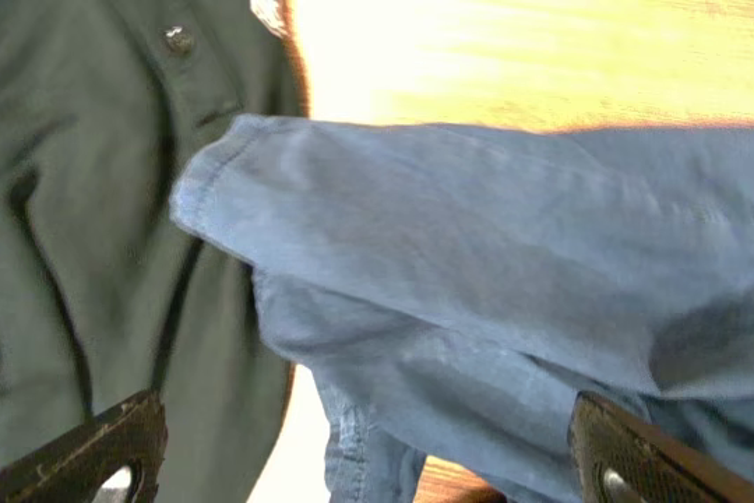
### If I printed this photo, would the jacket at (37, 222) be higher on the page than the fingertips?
Yes.

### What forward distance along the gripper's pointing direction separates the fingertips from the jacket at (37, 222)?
Approx. 11.6 centimeters.

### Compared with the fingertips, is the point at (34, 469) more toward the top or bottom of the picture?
The point at (34, 469) is closer to the bottom edge than the fingertips.

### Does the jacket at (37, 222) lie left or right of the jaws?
Hmm, left.

